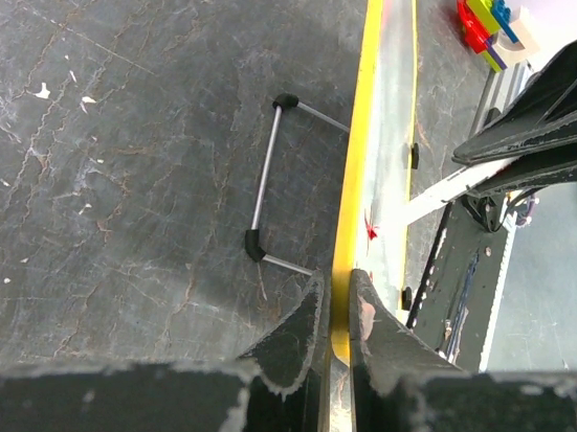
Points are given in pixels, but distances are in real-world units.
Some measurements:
[request] Let me check the distance from the spot at (534,235) to the spot at (27,134). Tell me briefly.
[reply] About 628 mm apart.
[request] in the picture how much farther away the spot at (443,33) is than the spot at (120,130)
Tell me briefly.
[reply] About 291 mm further away.
[request] Let me know the depth of the spot at (26,6). Answer in a sentence.
[reply] I'd say 311 mm.
[request] Give me the range from the camera to the spot at (27,134). Answer in a sentence.
[reply] I'd say 293 mm.
[request] How long would a straight line from the spot at (120,130) to the spot at (26,6) be? Tell me briefly.
[reply] roughly 92 mm
